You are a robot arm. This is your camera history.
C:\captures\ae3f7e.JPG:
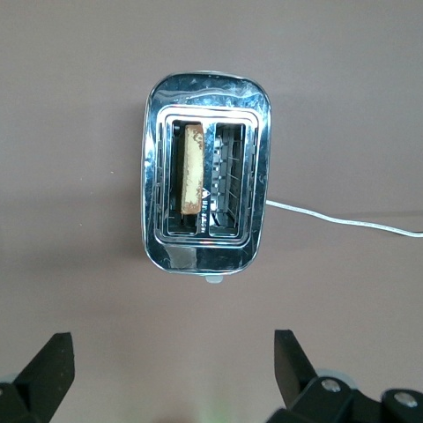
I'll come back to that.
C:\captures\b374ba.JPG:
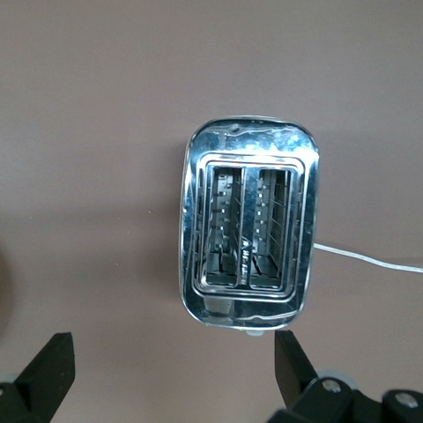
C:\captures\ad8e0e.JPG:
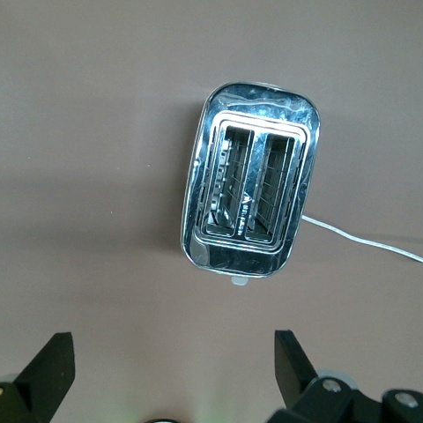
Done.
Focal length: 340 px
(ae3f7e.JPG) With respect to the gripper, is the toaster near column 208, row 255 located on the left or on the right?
right

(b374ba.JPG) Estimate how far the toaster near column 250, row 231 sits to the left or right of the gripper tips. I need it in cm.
right 7.4 centimeters

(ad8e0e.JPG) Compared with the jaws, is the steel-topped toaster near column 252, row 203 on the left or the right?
right

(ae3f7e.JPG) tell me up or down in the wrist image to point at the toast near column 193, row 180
up

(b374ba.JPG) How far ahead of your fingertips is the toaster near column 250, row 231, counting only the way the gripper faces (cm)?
23.1 centimeters

